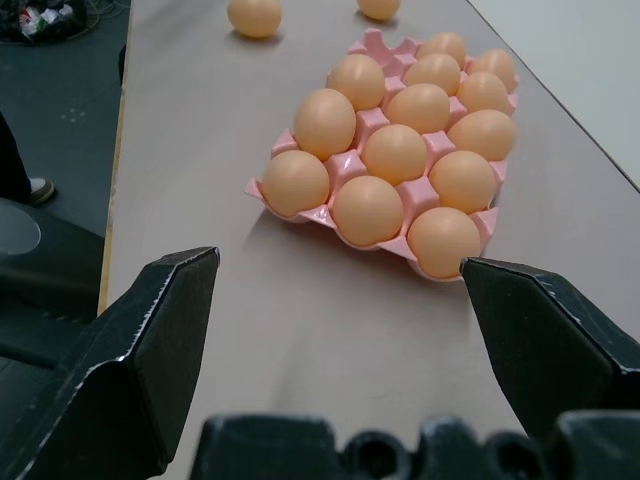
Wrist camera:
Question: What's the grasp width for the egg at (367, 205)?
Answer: 0.037 metres.

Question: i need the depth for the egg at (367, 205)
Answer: 0.209 metres.

